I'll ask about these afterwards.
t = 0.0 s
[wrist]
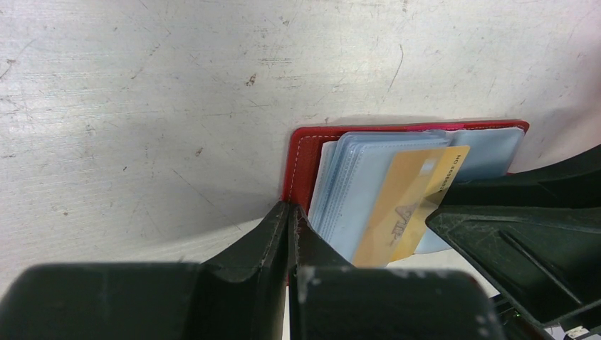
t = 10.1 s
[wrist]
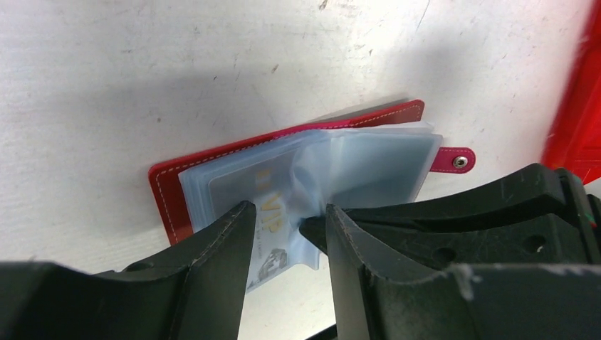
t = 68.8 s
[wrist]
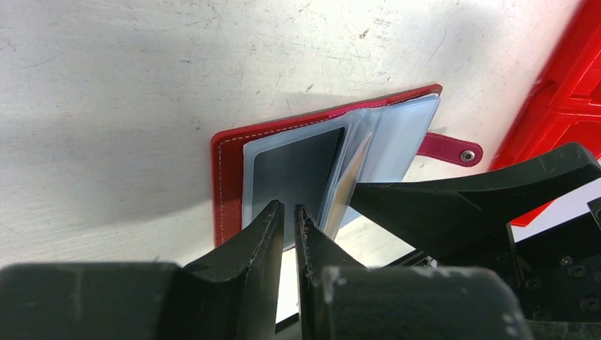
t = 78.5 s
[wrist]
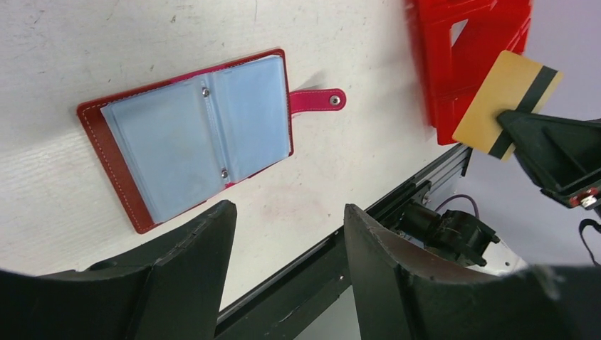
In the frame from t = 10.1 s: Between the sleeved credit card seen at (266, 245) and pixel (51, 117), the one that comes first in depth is pixel (51, 117).
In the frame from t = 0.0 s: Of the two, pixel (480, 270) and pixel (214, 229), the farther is pixel (480, 270).
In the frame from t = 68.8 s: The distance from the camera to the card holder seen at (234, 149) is 0.132m.
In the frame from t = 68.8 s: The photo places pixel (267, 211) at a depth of 0.126m.
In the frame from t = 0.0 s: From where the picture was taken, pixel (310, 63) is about 0.117m away.
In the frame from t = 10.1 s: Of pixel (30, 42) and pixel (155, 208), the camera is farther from pixel (155, 208).
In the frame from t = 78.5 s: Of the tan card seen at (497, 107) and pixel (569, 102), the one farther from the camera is pixel (569, 102).
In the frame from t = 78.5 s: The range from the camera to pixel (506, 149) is 0.276m.
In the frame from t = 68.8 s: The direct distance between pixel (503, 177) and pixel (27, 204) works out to 0.204m.
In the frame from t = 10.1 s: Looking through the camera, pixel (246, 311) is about 0.220m away.
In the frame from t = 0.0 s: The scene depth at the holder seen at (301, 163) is 0.140m.
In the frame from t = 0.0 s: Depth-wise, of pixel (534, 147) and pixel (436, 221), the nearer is pixel (436, 221).
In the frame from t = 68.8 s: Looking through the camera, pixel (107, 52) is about 0.085m away.
